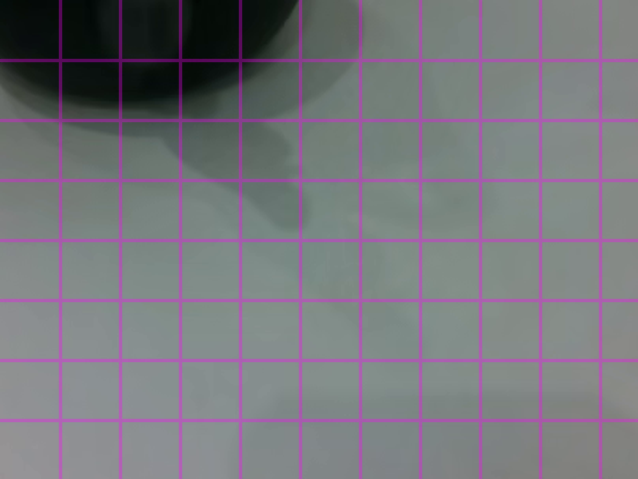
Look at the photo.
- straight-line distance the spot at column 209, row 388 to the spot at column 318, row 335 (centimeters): 3.3
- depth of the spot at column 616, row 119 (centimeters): 32.4
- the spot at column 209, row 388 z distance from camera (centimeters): 24.5
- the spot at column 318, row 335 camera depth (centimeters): 25.8
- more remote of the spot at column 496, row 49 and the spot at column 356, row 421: spot at column 496, row 49
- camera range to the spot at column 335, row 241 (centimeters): 28.3
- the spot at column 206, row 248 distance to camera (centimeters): 27.9
